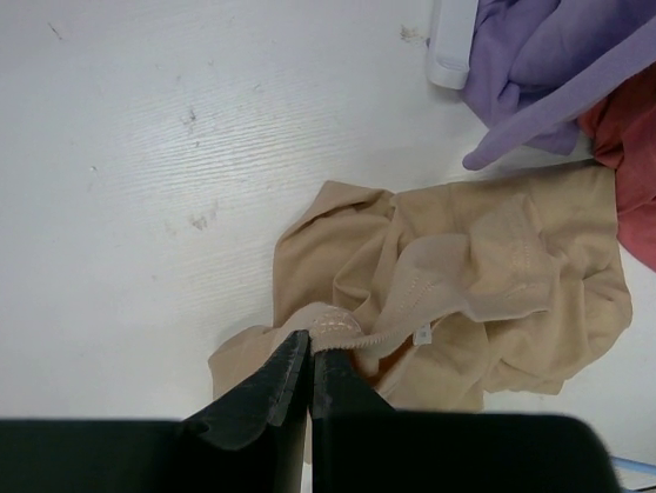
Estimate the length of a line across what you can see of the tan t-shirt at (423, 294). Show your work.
Physical size ≈ 28.6 cm
Opposite edges: (273, 305), (624, 281)
Apparent size = √((624 - 273)² + (305 - 281)²) = 352 px
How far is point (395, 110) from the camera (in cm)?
38.8
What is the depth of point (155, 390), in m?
0.411
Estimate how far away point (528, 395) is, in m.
0.410
